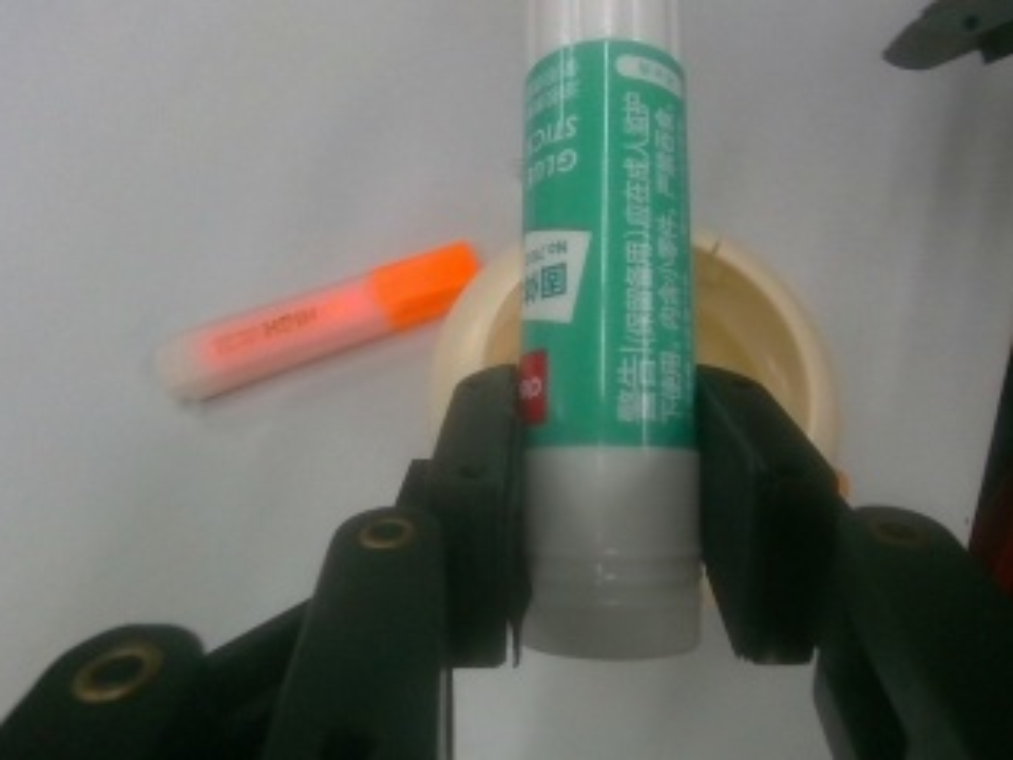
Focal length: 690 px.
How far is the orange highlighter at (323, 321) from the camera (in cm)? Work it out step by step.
Actual size ≈ 2.3 cm
Edge pixels: (313, 291), (333, 351)
Size in pixels = √((333 - 313)² + (351 - 291)²) = 63 px
Depth = focal length × actual size / size in pixels = 690 × 2.3 / 63 = 25.2 cm
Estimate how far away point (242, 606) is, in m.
0.228
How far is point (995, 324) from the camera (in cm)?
28.9
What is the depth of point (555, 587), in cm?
8.5
